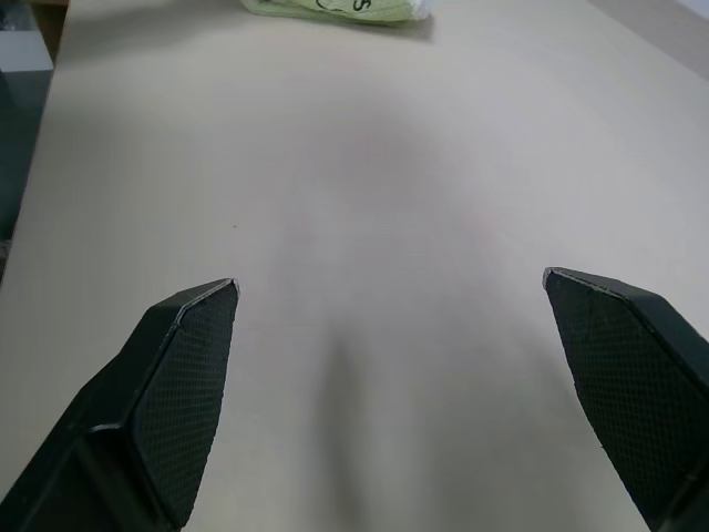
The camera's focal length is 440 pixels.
Query: Is the point at (672, 382) or the point at (401, 513) the nearer one? Reply in plain English.
Result: the point at (672, 382)
Query: Along the viewing direction, how far away is the point at (216, 378)? No need to be exact. Reply in plain English.
Result: Maybe 3 in.
Query: How distant is the point at (434, 390) from the point at (216, 378)? No need to be exact. Reply in plain English.
Result: Just about 4 in.
Query: Tell me whether the point at (196, 321) is closer to the camera than the point at (378, 400). True or false?
Result: True.
Query: Please report the distance between the lens and the point at (434, 390). No need to be exact. Reply in plain English.
Result: I'd say 6 in.
Query: Can you estimate how far the point at (672, 382) is from the point at (164, 501)? No need to be exact. Reply in plain English.
Result: Approximately 3 in.
